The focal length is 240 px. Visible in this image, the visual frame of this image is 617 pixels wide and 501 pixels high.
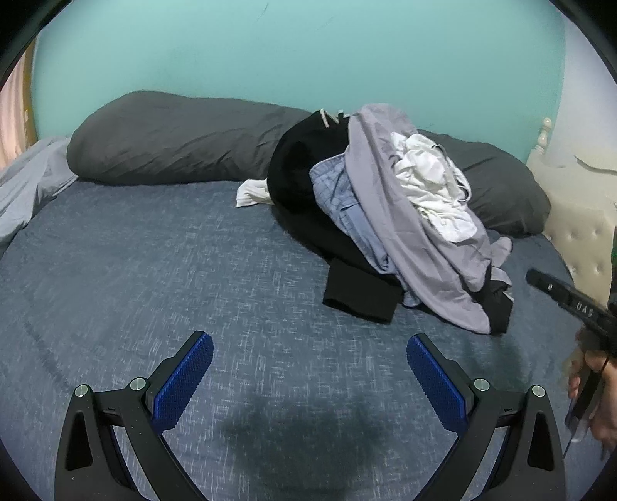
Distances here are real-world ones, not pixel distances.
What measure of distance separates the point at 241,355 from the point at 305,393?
0.092 meters

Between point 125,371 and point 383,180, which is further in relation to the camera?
point 383,180

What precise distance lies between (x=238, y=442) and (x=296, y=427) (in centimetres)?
6.8

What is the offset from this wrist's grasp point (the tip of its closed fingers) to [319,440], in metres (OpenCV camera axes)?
(0.010, 0.162, 0.080)

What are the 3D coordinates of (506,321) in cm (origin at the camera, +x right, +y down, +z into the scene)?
(40.8, 12.2, 36.2)

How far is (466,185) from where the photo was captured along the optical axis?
1.461ft

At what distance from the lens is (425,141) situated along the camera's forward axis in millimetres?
431

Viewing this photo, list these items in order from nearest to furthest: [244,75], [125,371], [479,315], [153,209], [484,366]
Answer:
[125,371] < [484,366] < [479,315] < [153,209] < [244,75]

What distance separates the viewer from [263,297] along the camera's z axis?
34.5cm

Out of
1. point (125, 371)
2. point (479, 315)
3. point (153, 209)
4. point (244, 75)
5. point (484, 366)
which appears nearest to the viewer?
point (125, 371)

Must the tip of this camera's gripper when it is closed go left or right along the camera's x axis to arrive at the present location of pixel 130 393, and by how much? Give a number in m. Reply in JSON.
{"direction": "left", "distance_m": 0.063}

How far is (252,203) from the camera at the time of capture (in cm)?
51.3

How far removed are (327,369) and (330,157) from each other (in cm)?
33.9

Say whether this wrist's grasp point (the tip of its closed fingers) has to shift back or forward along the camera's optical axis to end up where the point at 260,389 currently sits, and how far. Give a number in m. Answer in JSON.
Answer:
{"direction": "forward", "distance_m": 0.116}

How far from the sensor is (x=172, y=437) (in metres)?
0.177

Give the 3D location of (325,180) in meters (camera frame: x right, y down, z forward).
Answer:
(0.025, -0.133, 0.372)

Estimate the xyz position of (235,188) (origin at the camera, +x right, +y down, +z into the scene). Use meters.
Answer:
(-0.182, -0.180, 0.543)

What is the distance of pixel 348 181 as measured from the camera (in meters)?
0.389

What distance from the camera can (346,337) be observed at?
12.63 inches

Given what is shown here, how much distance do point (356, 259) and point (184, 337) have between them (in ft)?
0.926

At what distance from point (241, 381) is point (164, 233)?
0.329 meters

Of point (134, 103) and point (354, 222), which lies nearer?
point (354, 222)

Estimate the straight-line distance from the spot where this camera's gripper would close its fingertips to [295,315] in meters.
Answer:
0.208

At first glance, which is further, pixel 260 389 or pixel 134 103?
pixel 134 103

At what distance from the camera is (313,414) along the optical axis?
23.4 cm

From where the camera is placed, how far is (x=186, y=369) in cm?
8.3

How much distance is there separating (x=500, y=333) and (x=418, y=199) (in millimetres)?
325
